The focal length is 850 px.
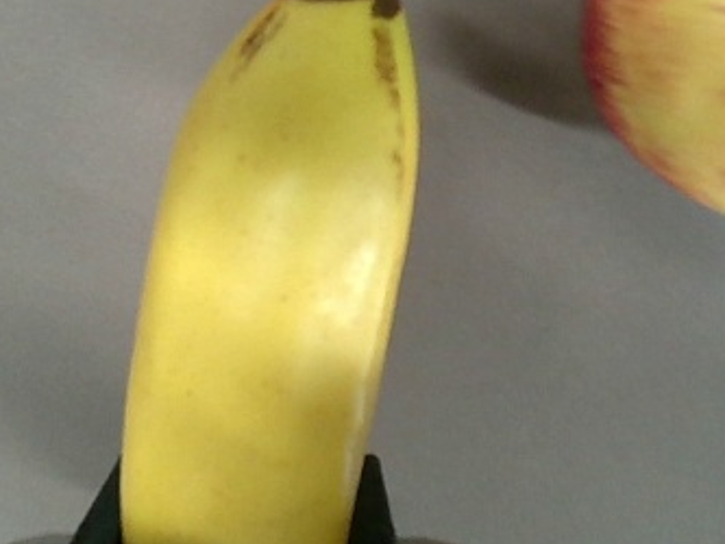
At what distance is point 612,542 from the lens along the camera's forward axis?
26.5cm

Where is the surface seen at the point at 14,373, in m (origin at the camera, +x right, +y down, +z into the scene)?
(-0.100, 0.029, 0.238)

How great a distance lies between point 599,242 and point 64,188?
141 mm

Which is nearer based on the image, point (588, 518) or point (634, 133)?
point (634, 133)

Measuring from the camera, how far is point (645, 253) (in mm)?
226

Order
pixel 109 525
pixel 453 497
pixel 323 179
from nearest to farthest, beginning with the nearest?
pixel 323 179 < pixel 109 525 < pixel 453 497

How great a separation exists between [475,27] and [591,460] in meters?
0.130

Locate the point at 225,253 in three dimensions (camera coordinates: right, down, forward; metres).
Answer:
(-0.018, -0.003, 0.111)

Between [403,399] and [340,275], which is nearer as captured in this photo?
[340,275]

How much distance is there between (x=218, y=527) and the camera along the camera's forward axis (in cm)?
12.1

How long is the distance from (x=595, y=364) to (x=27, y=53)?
171 mm

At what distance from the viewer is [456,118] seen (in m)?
0.210

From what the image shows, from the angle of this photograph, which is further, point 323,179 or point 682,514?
point 682,514

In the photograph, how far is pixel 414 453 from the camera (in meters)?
0.251

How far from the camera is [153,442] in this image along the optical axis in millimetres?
121

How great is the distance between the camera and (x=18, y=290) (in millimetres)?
227

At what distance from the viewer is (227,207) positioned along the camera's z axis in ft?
0.361

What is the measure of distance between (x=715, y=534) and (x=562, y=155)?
13.0 cm

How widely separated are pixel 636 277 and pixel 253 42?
14.9cm

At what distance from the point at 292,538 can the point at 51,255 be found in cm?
13.2

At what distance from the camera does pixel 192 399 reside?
117mm

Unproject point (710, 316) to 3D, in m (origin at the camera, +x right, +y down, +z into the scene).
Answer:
(0.093, 0.011, 0.234)

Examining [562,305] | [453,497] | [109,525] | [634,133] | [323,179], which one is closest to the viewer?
[323,179]
